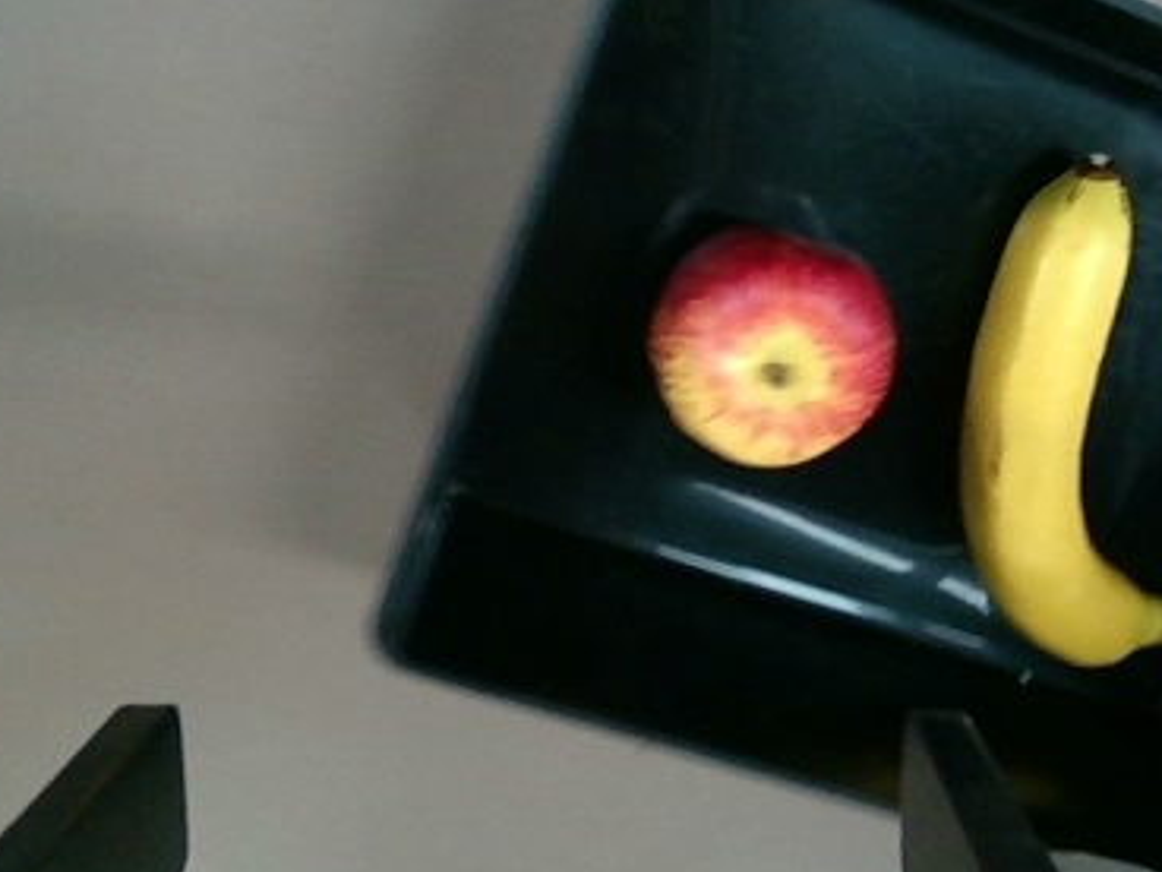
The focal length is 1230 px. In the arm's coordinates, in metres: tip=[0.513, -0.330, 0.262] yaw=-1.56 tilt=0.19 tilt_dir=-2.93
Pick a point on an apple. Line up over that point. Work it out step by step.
Apple: at (775, 330)
Spot straight below the gripper: (557, 281)
Offset right in the image ≈ 0.064 m
Offset up in the image ≈ 0.001 m
Image right, in the arm's axes = (cos(yaw), sin(yaw)) = (cos(-1.56), sin(-1.56)) = (0.011, -1.000)
Image up, in the arm's axes = (-sin(yaw), cos(yaw)) = (1.000, 0.011)
Move = offset right × image right + offset up × image up = 0.064 × (0.011, -1.000) + 0.001 × (1.000, 0.011) = (0.002, -0.064) m
Target = tip + move = (0.513, -0.330) + (0.002, -0.064) = (0.515, -0.394) m
Length of the move = √(0.002² + (-0.064)²) = 0.064 m
Lined up before the move (within 0.02 m)? 0.064 ≥ 0.02, so no
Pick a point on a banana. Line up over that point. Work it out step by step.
Banana: at (1056, 298)
Spot straight below the gripper: (557, 281)
Offset right in the image ≈ 0.159 m
Offset up in the image ≈ 0.000 m
Image right, in the arm's axes = (cos(yaw), sin(yaw)) = (cos(-1.56), sin(-1.56)) = (0.011, -1.000)
Image up, in the arm's axes = (-sin(yaw), cos(yaw)) = (1.000, 0.011)
Move = offset right × image right + offset up × image up = 0.159 × (0.011, -1.000) + 0.000 × (1.000, 0.011) = (0.002, -0.159) m
Target = tip + move = (0.513, -0.330) + (0.002, -0.159) = (0.515, -0.489) m
Length of the move = √(0.002² + (-0.159)²) = 0.159 m
Lined up before the move (within 0.02 m)? 0.159 ≥ 0.02, so no
